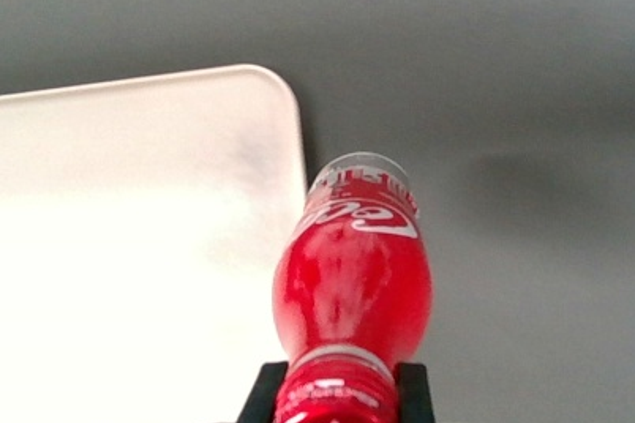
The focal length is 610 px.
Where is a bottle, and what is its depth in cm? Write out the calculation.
Location: (351, 288)
Edges: (277, 331), (422, 334)
Apparent size = √((422 - 277)² + (334 - 331)²) = 145 px
Actual size ≈ 3.9 cm
Distance = focal length · actual size / apparent size = 610 · 3.9 / 145 = 16.4 cm
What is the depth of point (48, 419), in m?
0.458
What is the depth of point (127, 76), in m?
0.420
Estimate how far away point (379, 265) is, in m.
0.164
